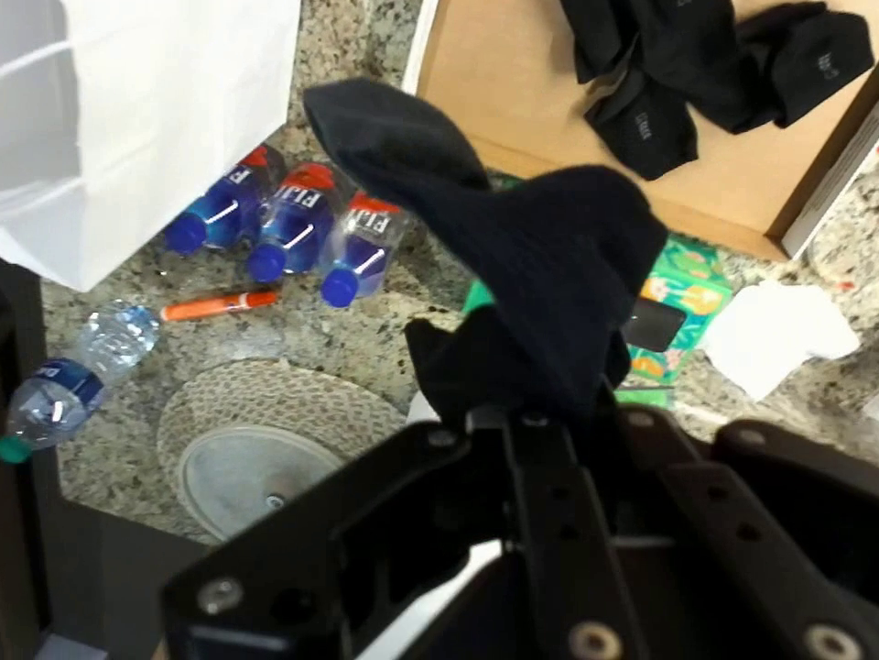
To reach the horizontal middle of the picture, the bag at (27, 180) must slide right.
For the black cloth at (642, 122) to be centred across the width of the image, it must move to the left.
